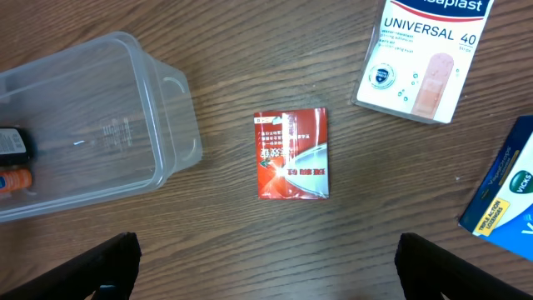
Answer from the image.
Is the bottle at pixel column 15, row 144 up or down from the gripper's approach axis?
In the end effector's frame, the vertical direction toward the bottle at pixel column 15, row 144 is down.

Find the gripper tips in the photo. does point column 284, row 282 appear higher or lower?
Point column 284, row 282 is lower in the photo.

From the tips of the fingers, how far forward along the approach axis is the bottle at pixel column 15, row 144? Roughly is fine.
To be level with the bottle at pixel column 15, row 144, the gripper must still advance 25 centimeters.

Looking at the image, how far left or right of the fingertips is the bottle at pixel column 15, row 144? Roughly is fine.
The side offset from the fingertips to the bottle at pixel column 15, row 144 works out to 33 centimeters left.

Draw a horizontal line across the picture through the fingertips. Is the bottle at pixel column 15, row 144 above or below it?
The bottle at pixel column 15, row 144 appears above the fingertips in the picture.

